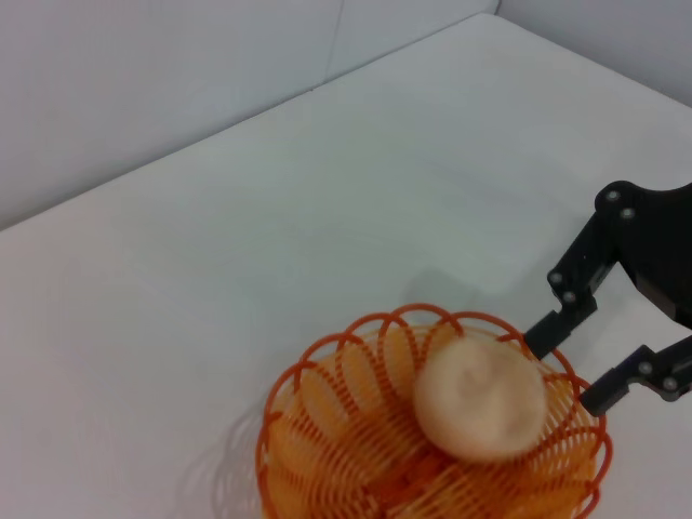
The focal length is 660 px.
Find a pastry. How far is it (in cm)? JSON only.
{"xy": [481, 396], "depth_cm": 30.7}
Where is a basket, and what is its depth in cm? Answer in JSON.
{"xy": [325, 431], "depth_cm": 32.3}
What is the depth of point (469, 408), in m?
0.30
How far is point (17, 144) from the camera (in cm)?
36.6
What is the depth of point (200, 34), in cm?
42.9
